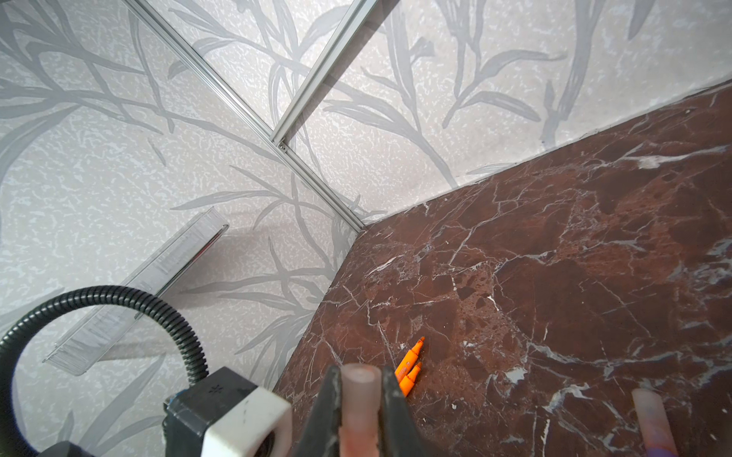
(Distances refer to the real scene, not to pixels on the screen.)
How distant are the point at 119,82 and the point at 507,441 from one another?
97.6 centimetres

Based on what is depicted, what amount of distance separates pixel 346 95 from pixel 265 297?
1.780ft

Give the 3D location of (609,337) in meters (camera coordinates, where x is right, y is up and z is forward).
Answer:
(0.234, -0.092, 0.238)

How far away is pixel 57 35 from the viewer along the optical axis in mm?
582

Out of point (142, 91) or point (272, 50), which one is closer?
point (272, 50)

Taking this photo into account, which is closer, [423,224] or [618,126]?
[618,126]

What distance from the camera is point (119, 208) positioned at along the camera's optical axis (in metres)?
0.586

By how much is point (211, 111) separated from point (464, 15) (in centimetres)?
67.5

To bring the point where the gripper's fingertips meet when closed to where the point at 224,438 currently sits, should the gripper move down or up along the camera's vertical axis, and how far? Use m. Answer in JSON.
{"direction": "down", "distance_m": 0.024}

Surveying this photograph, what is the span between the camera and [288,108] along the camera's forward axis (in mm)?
677

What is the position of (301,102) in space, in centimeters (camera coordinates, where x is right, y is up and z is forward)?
(-13.7, 30.0, 64.3)

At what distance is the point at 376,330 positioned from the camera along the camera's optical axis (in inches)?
19.18

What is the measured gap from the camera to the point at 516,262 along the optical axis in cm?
36.1

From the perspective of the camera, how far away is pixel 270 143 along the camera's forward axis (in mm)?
817

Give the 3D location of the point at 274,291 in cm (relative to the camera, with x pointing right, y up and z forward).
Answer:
(-23.8, -16.5, 74.7)

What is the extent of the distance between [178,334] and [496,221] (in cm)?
45.5

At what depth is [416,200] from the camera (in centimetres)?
71.7

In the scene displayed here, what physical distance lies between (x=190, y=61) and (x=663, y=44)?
972 millimetres

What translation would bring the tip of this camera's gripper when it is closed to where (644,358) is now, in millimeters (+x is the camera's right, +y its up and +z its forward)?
(241, -49, 120)

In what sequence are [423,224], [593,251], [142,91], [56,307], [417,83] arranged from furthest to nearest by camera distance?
[142,91] > [423,224] > [417,83] > [593,251] > [56,307]

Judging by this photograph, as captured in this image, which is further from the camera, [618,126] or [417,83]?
[417,83]

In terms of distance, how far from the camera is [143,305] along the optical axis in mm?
144

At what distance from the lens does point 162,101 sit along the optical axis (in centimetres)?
67.6

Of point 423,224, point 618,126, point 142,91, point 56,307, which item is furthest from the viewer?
point 142,91

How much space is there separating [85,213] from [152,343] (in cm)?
30.0

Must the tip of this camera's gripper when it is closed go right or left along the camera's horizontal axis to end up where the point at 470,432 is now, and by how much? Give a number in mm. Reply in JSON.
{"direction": "right", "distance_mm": 121}

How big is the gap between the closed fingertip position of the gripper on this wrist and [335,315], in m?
0.564
